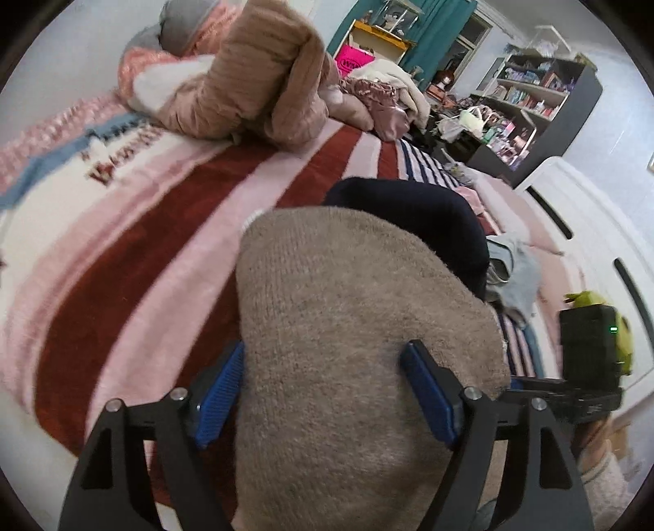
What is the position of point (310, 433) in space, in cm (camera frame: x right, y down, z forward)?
(-0.6, 6.1, 8.4)

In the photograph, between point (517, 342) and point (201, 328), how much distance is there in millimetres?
565

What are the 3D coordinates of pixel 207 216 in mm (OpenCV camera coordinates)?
(-132, -69, 254)

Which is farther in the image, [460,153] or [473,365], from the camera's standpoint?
[460,153]

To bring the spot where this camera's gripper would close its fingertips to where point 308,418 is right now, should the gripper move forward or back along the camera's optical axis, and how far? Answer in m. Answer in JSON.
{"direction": "back", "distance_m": 0.042}

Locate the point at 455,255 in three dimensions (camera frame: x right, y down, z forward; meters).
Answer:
(0.145, -0.024, 0.253)

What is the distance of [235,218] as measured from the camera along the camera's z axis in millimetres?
270

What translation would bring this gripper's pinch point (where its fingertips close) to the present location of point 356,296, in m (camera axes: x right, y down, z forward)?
(0.017, -0.024, 0.002)

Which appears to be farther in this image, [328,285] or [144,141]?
[144,141]

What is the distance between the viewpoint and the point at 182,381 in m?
0.150

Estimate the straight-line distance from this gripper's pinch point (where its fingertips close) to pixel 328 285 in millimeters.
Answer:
31

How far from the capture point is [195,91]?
0.275 meters

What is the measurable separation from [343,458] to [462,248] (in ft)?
0.796

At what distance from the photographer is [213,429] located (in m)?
0.067

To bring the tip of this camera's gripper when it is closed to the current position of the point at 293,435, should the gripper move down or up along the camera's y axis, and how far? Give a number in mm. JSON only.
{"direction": "down", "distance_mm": 27}

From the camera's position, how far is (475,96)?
6.113ft

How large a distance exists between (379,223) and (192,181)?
0.246 metres

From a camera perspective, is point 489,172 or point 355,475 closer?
point 355,475

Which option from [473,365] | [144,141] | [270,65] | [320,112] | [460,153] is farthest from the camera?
[460,153]

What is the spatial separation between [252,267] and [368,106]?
0.914m

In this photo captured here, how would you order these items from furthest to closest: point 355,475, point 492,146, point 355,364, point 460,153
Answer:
point 460,153 > point 492,146 > point 355,364 > point 355,475

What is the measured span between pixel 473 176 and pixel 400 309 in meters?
1.351

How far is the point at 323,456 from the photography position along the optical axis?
0.255 ft

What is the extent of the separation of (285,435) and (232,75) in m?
0.386

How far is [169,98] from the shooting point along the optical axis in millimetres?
295

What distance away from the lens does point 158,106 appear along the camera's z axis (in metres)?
0.298

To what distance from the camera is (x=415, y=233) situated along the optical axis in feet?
0.832
